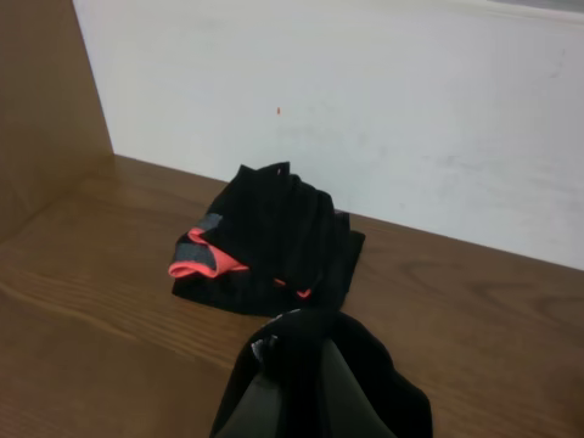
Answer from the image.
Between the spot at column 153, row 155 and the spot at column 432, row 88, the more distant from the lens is the spot at column 153, row 155.
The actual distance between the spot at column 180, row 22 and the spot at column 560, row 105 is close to 55 cm.
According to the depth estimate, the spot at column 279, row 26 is 56 cm from the camera.
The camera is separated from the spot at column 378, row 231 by 69 cm.
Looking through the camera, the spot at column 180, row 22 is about 60 cm away.
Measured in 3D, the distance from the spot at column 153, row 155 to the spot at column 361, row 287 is 48 cm.
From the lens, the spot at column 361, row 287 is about 59 cm away.
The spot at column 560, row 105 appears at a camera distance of 51 cm.
